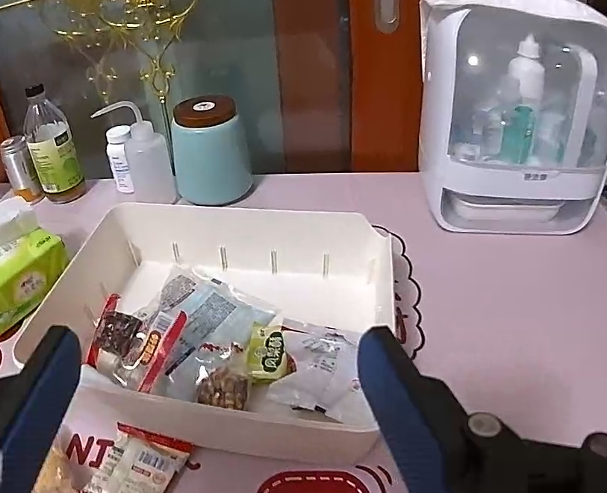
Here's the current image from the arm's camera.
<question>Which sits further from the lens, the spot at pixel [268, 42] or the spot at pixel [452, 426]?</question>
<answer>the spot at pixel [268, 42]</answer>
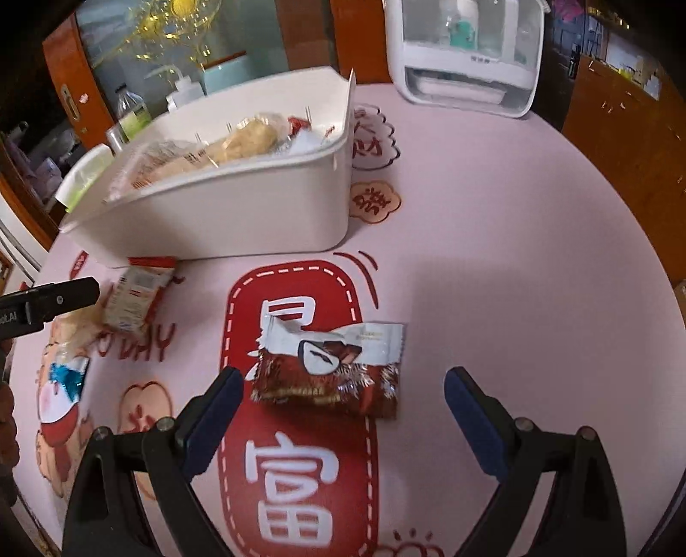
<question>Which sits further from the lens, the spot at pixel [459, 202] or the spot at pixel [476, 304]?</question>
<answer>the spot at pixel [459, 202]</answer>
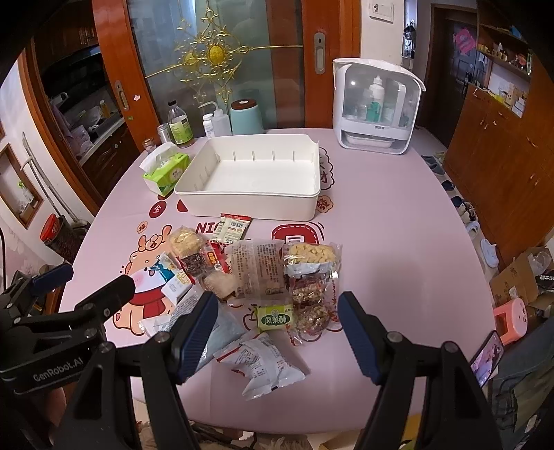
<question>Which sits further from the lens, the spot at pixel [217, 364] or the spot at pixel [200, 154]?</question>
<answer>the spot at pixel [200, 154]</answer>
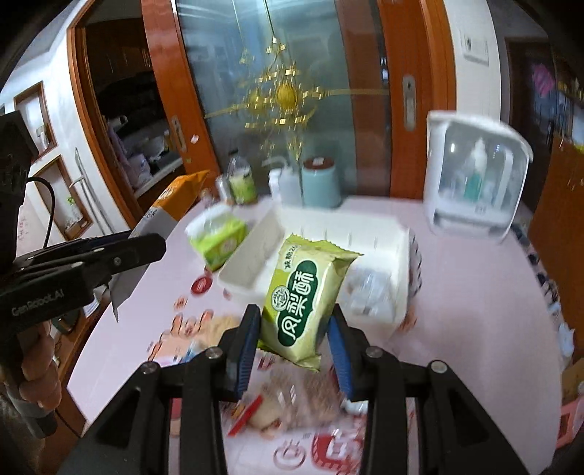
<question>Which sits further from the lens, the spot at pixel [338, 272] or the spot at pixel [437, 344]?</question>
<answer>the spot at pixel [437, 344]</answer>
